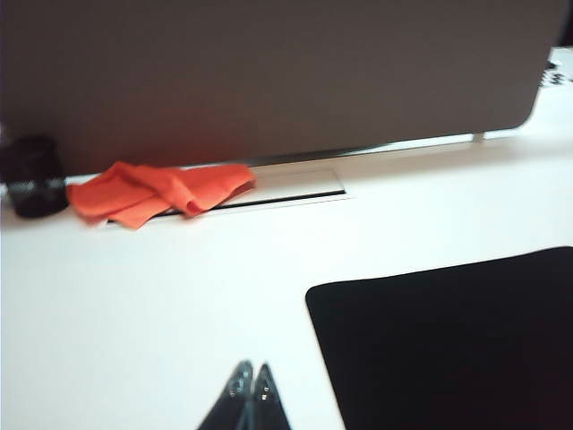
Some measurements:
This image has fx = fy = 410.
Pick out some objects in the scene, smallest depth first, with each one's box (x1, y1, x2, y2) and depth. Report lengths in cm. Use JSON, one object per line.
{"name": "black mouse pad", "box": [306, 247, 573, 430], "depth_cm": 40.2}
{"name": "dark gray panel", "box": [2, 0, 567, 173], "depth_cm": 63.3}
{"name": "orange cloth", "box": [67, 161, 255, 228], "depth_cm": 65.9}

